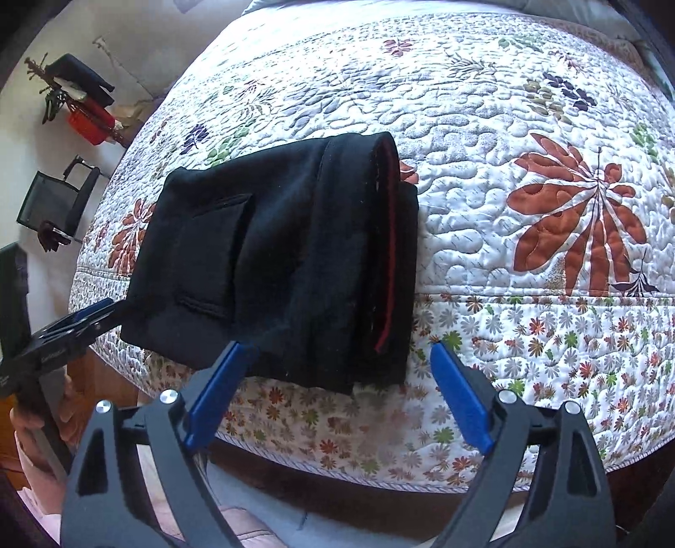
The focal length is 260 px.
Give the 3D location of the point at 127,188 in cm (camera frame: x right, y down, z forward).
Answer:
(-49.0, -20.6, 42.3)

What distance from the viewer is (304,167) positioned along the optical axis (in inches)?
6.37

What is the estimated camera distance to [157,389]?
0.24m

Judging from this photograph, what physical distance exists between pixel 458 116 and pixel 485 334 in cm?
20.7

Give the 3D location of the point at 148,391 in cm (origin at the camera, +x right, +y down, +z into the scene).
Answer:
(-24.9, 14.9, 24.5)

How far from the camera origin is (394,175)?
0.539ft

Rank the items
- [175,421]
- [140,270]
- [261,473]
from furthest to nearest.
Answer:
1. [140,270]
2. [261,473]
3. [175,421]

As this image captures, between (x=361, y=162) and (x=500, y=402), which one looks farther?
(x=361, y=162)

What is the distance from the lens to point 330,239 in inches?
5.93

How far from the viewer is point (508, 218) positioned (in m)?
0.17

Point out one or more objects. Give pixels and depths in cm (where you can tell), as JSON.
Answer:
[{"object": "black chair", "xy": [55, 202]}, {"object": "pants", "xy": [274, 252], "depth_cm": 16.7}]

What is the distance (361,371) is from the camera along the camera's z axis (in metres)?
0.16

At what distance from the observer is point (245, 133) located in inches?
12.24

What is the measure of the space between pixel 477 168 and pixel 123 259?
1.675 feet

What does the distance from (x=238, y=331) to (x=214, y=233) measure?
85 millimetres

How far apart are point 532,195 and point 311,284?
18.9 cm

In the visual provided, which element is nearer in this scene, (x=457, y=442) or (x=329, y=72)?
(x=457, y=442)

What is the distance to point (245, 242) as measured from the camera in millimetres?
180
